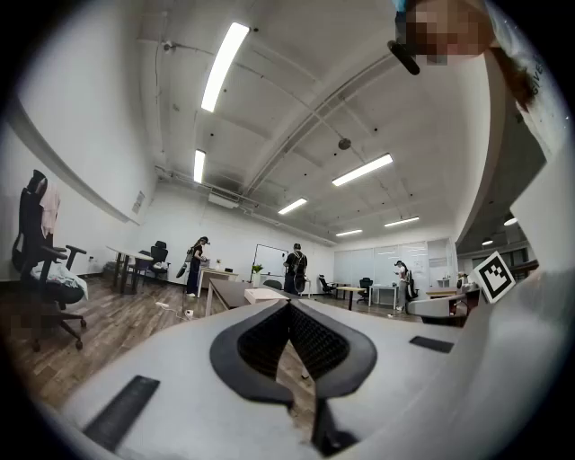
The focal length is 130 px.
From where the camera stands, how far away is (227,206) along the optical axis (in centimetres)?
446.2

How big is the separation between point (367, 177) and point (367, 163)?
1.700 m

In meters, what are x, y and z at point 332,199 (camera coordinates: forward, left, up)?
(4.896, -1.650, 1.163)

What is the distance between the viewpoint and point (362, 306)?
4169mm

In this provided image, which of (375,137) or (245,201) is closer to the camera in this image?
(375,137)

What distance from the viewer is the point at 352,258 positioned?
6.355 m

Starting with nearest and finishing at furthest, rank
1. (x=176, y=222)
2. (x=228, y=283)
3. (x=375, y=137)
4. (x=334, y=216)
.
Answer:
1. (x=228, y=283)
2. (x=375, y=137)
3. (x=176, y=222)
4. (x=334, y=216)

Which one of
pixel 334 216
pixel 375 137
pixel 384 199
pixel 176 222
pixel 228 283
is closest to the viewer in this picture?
pixel 228 283

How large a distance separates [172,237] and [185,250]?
59.3 cm

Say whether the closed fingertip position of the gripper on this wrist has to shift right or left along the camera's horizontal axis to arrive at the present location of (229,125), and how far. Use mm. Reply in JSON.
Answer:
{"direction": "left", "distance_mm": 1231}

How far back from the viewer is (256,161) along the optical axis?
317.1 centimetres

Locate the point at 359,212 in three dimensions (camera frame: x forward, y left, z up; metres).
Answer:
(5.542, -3.109, 0.768)

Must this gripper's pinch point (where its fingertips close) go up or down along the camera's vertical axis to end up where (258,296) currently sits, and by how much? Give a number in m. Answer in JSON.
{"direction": "down", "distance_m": 0.383}

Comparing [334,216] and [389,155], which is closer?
[389,155]

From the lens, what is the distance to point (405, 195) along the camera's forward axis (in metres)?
3.816

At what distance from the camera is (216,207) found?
14.929 ft

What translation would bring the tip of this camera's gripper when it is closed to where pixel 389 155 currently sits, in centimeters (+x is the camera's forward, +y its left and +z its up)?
(168.9, -167.1, 129.3)

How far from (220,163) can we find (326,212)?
4.580m

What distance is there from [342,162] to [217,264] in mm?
4244

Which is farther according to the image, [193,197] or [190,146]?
[193,197]

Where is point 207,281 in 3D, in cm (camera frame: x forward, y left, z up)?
(364.6, 249.3, -158.2)

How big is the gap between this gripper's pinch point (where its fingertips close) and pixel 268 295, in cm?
90.7

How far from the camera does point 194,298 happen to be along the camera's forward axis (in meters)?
2.729

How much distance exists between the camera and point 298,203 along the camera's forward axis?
377.0cm

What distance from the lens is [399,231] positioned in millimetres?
4988

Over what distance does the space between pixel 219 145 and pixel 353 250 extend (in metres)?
6.892

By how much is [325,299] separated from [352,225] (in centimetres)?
392.9
